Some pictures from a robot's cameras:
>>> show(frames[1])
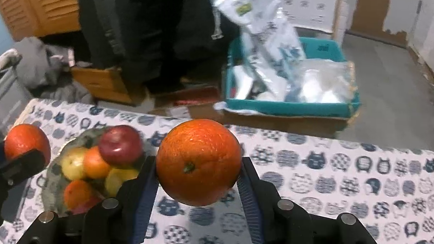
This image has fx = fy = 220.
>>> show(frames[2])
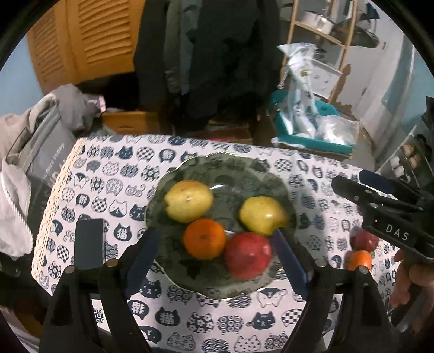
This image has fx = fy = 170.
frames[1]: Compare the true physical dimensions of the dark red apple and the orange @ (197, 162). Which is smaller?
the orange
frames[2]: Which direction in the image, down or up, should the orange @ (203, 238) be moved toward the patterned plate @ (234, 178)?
up
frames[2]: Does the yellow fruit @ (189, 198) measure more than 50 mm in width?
yes
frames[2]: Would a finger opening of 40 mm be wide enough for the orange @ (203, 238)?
no
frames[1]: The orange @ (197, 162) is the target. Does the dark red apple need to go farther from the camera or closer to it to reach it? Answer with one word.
closer
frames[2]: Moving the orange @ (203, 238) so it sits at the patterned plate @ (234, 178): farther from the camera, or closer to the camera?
farther
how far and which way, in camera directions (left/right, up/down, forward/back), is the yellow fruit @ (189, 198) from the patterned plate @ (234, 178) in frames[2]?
left: 78 mm, down: 34 mm, back: 92 mm
